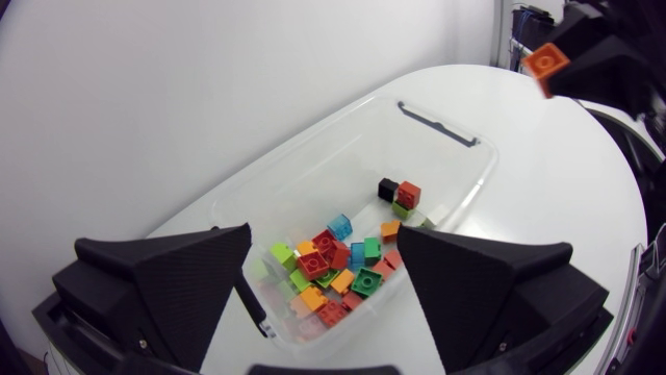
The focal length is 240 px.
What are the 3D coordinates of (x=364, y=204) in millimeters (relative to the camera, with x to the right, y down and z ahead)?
(71, 60, 397)

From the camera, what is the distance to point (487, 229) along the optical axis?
312mm

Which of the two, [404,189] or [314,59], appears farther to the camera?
[314,59]

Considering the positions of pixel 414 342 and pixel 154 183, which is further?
pixel 154 183

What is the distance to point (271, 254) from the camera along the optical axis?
1.009 feet

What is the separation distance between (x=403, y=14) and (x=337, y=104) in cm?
37.0

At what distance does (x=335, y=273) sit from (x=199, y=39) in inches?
17.98

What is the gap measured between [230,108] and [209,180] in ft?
0.59

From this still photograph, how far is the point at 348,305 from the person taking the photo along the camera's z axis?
0.26 metres

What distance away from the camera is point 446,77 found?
0.65m

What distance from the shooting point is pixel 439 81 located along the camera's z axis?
2.100 ft

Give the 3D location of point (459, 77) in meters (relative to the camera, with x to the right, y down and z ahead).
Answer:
(0.449, -0.305, 0.643)

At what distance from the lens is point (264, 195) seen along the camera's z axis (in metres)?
0.27

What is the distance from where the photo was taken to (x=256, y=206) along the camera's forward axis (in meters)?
0.27

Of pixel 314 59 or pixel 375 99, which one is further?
pixel 314 59

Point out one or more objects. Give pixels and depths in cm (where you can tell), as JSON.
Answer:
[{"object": "container", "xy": [343, 118], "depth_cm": 29.1}, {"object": "orange brick", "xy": [544, 60]}]

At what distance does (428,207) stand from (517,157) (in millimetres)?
270

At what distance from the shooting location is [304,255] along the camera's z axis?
311 millimetres
